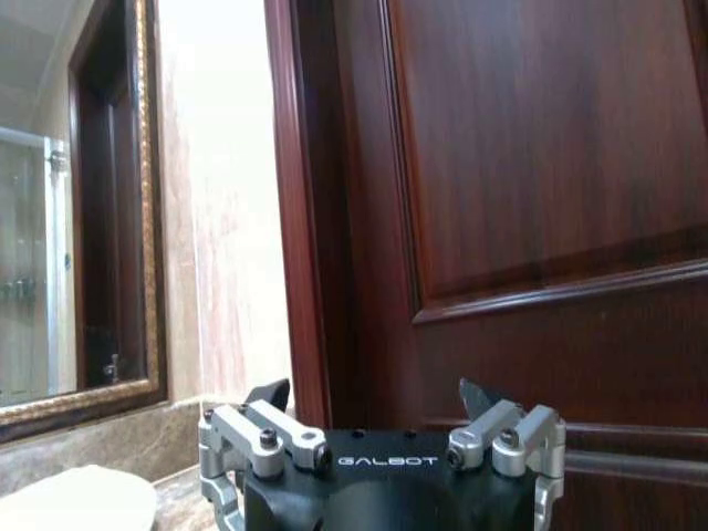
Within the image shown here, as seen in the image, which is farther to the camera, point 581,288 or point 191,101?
point 191,101

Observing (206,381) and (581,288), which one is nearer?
(581,288)

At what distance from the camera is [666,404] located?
1.361 ft

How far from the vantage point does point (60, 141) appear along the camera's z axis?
1.88m

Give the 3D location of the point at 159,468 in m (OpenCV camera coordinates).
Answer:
(-0.445, 0.332, 0.799)

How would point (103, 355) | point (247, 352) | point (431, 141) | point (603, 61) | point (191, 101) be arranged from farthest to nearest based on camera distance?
point (103, 355)
point (191, 101)
point (247, 352)
point (431, 141)
point (603, 61)

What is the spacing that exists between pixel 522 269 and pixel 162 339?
770 millimetres

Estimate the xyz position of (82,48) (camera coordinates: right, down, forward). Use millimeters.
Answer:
(-1190, -707, 1546)

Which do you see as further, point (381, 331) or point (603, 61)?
point (381, 331)

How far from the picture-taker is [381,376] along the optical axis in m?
0.67

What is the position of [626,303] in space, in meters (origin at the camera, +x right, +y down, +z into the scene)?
(0.324, 0.032, 0.441)

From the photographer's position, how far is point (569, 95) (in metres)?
0.49

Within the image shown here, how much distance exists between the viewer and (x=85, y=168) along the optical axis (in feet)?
5.38

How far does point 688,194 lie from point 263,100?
2.371ft

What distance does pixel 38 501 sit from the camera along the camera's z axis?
1.668ft

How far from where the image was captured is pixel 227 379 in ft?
2.74

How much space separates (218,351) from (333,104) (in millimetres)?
505

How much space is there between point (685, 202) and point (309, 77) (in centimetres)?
59.0

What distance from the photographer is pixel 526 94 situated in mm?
524

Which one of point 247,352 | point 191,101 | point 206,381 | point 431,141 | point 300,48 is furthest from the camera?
point 191,101

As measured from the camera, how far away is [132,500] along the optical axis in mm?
566

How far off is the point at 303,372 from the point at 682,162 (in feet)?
1.85

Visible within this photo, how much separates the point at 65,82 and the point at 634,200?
2.29 metres
